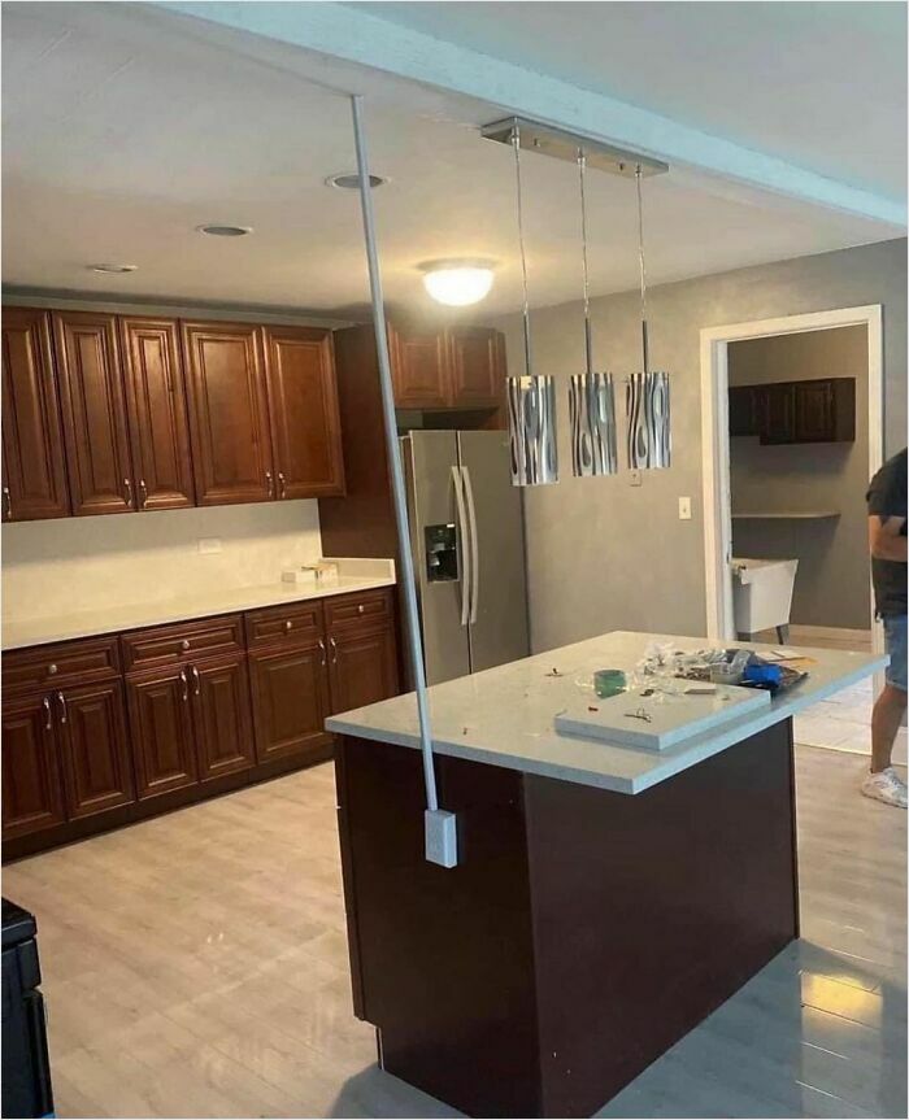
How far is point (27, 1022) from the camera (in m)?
1.364
